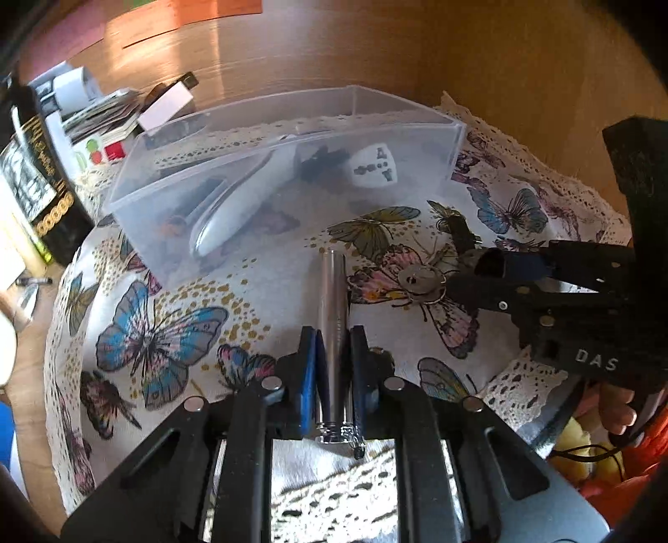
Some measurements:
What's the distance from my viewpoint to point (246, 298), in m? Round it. approx. 0.14 metres
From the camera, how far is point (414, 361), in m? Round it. approx. 0.12 metres
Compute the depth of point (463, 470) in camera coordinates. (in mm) approx. 47 millimetres
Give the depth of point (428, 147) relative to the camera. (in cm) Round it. approx. 17 centimetres
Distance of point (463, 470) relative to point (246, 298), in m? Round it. approx. 0.13 metres
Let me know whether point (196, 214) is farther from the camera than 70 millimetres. yep
